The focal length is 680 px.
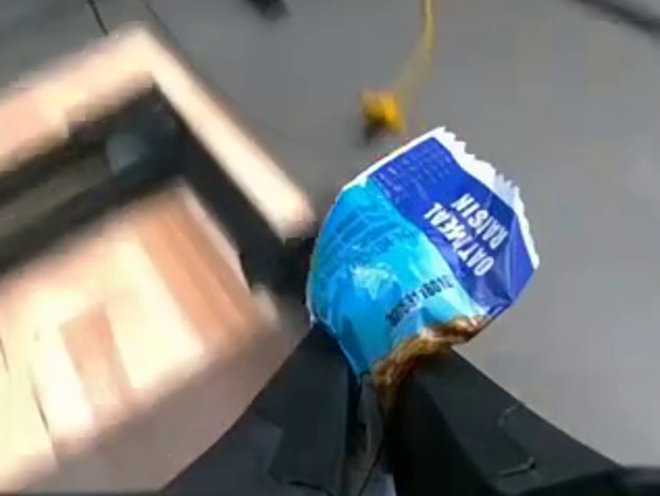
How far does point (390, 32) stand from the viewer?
1.923 meters

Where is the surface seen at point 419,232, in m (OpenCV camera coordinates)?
(0.012, -0.002, 0.092)

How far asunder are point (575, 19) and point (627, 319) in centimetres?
93.8

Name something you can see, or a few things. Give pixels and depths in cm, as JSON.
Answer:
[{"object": "blue bar", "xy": [427, 251], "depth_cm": 9.1}]

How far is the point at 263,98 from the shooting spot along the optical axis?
1834mm

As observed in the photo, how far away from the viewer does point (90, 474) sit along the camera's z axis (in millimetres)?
270

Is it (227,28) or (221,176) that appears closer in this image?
(221,176)

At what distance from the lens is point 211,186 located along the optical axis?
1.158 feet

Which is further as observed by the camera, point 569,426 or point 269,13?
point 269,13

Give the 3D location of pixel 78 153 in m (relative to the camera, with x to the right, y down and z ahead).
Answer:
(-0.151, -0.057, 0.394)

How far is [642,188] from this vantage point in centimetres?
140.4

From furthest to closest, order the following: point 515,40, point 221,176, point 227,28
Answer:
point 227,28 > point 515,40 > point 221,176

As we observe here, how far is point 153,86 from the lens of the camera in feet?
1.333

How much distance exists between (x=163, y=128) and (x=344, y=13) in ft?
5.793

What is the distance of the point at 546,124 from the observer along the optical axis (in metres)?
1.574

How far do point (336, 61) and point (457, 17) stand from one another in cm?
36.4

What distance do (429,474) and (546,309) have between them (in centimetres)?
125.3

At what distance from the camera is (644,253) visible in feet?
4.281
